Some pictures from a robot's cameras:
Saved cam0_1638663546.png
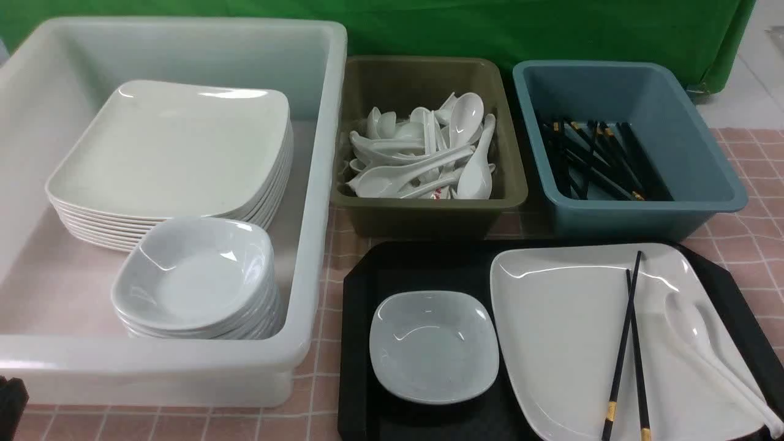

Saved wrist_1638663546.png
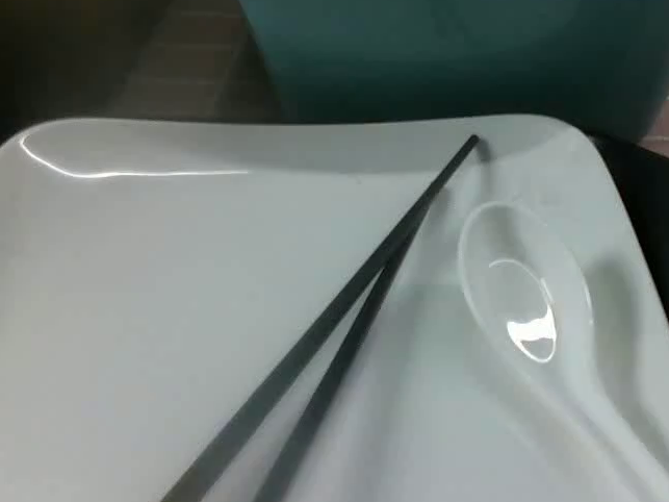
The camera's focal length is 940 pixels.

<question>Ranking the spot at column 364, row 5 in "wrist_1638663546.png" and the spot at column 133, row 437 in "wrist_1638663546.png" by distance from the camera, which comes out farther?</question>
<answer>Farther: the spot at column 364, row 5 in "wrist_1638663546.png"</answer>
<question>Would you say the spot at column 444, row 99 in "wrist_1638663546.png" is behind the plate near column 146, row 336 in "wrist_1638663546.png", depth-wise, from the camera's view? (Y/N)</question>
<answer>Y</answer>
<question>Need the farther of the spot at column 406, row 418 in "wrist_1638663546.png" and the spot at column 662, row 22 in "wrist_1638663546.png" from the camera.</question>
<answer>The spot at column 662, row 22 in "wrist_1638663546.png" is farther.</answer>
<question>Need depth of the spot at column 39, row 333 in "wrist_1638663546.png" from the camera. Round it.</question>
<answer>About 34 centimeters.</answer>
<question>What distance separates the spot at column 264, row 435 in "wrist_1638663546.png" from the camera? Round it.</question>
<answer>It's roughly 30 centimeters from the lens.</answer>
